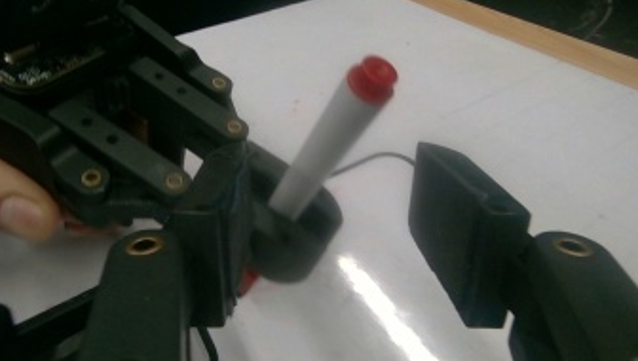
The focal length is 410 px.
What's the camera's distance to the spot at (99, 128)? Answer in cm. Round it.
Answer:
13 cm.
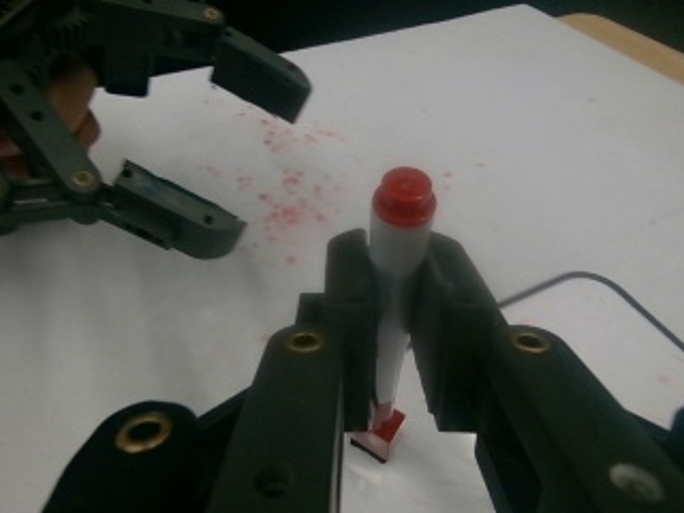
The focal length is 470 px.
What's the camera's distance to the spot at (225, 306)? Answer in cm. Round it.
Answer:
21 cm.
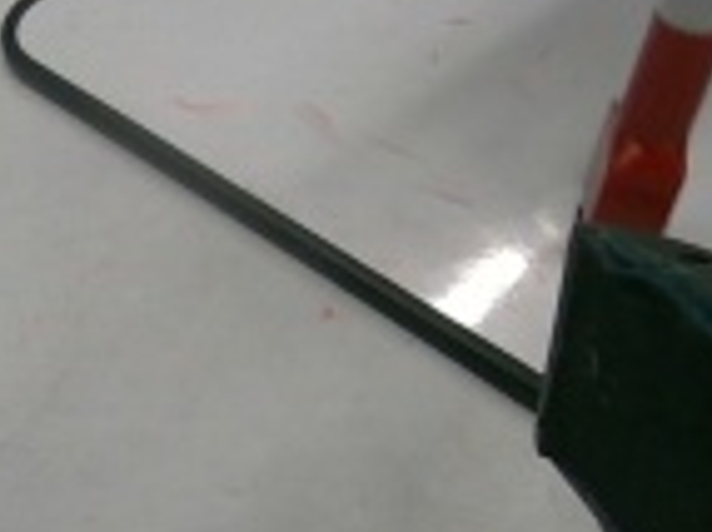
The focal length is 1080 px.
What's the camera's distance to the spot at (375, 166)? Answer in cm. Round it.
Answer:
20 cm.
